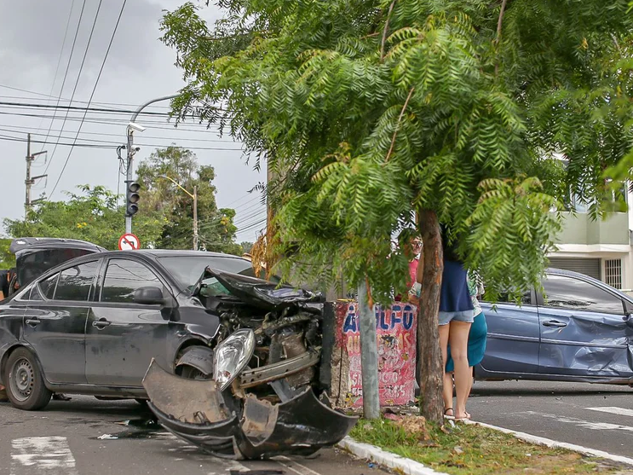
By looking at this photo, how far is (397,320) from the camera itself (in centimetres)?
812

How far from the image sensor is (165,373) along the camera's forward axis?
7.22 metres

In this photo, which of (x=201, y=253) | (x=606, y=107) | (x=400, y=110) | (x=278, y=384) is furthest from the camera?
(x=201, y=253)

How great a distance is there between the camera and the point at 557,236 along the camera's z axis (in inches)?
215

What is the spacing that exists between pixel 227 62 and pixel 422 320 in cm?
252

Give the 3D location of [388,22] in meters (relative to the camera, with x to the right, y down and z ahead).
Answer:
(0.51, -1.52, 6.39)

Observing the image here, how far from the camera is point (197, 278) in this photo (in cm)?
871

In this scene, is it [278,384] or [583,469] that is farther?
[278,384]

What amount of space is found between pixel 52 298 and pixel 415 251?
14.8 feet

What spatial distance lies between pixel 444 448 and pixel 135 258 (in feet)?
12.8

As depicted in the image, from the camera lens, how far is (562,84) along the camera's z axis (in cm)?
665

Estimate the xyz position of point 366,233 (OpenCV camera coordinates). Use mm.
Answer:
(324, -27, 5819)

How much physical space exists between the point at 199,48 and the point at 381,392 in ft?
13.9

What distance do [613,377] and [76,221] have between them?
3197cm

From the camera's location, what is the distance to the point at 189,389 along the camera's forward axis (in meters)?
7.04

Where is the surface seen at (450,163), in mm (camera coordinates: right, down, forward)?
(867, -480, 5836)

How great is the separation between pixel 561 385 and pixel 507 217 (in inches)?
341

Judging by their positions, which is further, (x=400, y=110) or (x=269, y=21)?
(x=269, y=21)

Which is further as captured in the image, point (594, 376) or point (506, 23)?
point (594, 376)

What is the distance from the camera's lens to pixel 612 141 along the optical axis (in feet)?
21.6

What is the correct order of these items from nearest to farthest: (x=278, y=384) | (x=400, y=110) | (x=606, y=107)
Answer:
1. (x=606, y=107)
2. (x=400, y=110)
3. (x=278, y=384)

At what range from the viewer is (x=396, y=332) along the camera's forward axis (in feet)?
26.7

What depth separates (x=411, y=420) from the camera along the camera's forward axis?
6.91 metres
